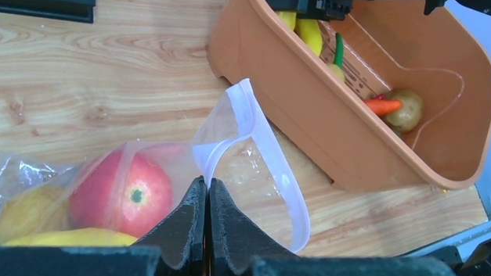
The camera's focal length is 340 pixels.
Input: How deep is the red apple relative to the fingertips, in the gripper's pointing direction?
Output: I'd say 4cm.
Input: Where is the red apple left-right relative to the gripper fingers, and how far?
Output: Best guess: 6cm left.
